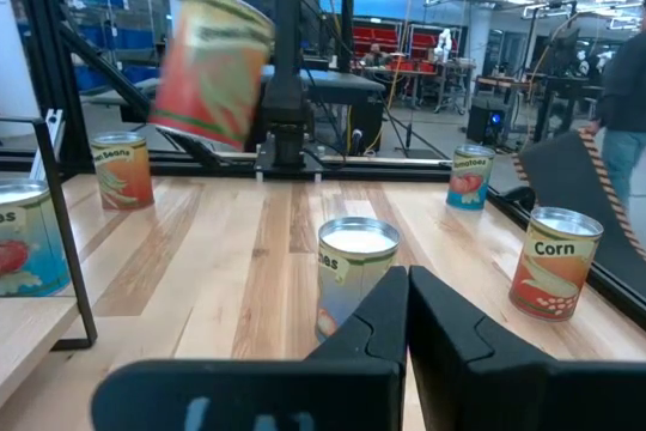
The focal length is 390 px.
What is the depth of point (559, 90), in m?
4.037
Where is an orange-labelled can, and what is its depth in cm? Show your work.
Pixel: (120, 151)
Endpoints: (116, 132), (127, 208)
Apparent size = √((127 - 116)² + (208 - 132)²) = 77 px
Actual size ≈ 10.6 cm
Depth = focal length · actual size / apparent size = 390 · 10.6 / 77 = 53.7 cm
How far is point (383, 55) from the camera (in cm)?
438.0
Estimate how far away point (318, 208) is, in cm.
62.3
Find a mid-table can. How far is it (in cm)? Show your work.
Pixel: (474, 156)
Endpoints: (452, 173), (487, 180)
Apparent size = √((487 - 452)² + (180 - 173)²) = 36 px
Actual size ≈ 5.9 cm
Depth = focal length · actual size / apparent size = 390 · 5.9 / 36 = 63.9 cm
